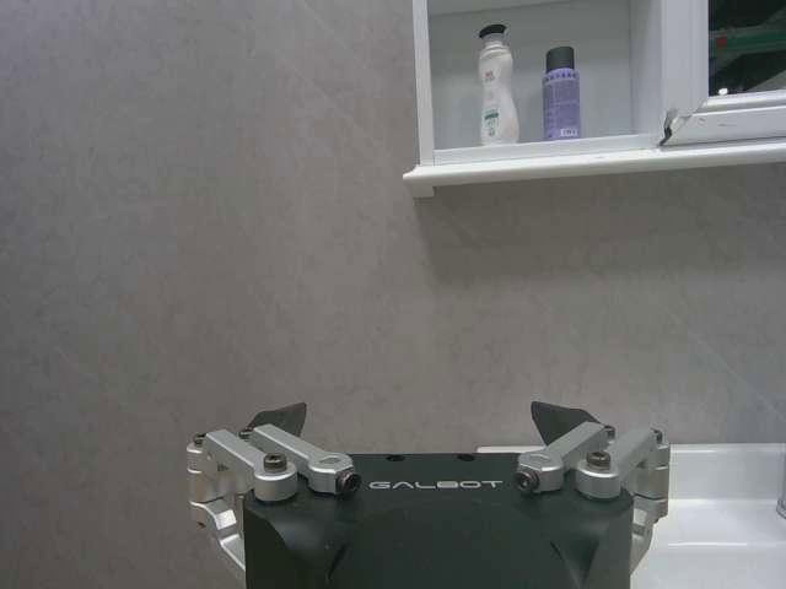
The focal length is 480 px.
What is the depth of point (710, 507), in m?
0.621
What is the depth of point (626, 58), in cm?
63.2
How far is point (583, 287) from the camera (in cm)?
66.5
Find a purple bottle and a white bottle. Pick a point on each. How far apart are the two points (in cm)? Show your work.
Purple bottle: pixel (560, 93), depth: about 58.8 cm
White bottle: pixel (493, 103), depth: about 58.0 cm
Difference across the image: about 8.6 cm
Depth difference = 58.8 - 58.0 = 0.8 cm
Distance = sqrt(difference across the image^2 + depth difference^2) = sqrt(8.6^2 + 0.8^2) = 8.6 cm
